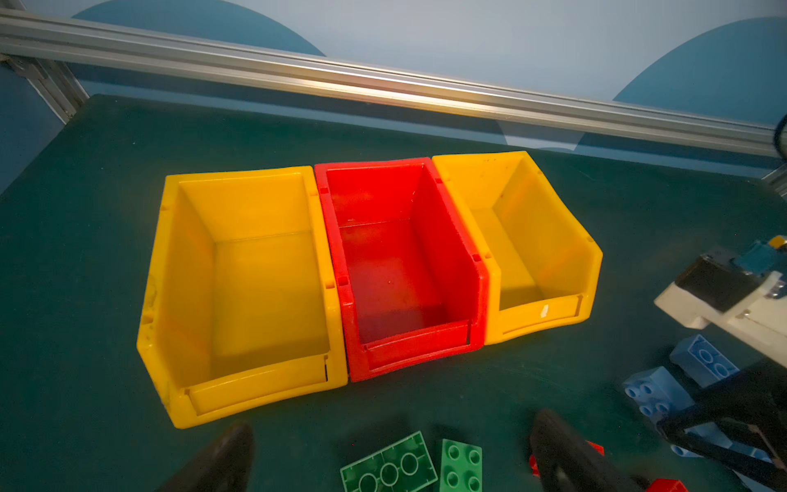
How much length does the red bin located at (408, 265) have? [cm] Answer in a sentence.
End to end, the red bin located at (408, 265) spans about 17.6cm.
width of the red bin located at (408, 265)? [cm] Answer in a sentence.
The width across the red bin located at (408, 265) works out to 11.5cm.
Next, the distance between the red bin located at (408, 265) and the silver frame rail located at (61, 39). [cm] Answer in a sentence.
The 3D distance between the red bin located at (408, 265) and the silver frame rail located at (61, 39) comes to 44.4cm.
